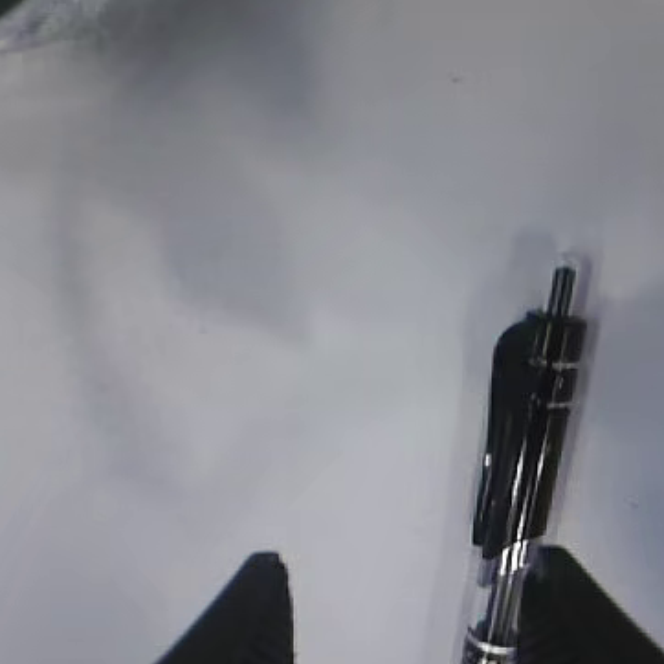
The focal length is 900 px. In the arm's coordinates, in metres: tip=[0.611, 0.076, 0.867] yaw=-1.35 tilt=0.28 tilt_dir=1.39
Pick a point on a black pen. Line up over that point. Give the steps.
Black pen: at (540, 349)
Going straight down, the gripper lands at: (477, 411)
Offset right in the picture ≈ 0.013 m
Offset up in the picture ≈ 0.016 m
Picture right, in the arm's axes = (cos(yaw), sin(yaw)) = (cos(-1.35), sin(-1.35)) = (0.219, -0.976)
Picture up, in the arm's axes = (-sin(yaw), cos(yaw)) = (0.976, 0.219)
Move = offset right × picture right + offset up × picture up = 0.013 × (0.219, -0.976) + 0.016 × (0.976, 0.219) = (0.018, -0.009) m
Target = tip + move = (0.611, 0.076) + (0.018, -0.009) = (0.629, 0.067) m
Length of the move = √(0.018² + (-0.009)²) = 0.02012 m
Lined up already (within 0.02 m)? 0.02012 ≥ 0.02, so no
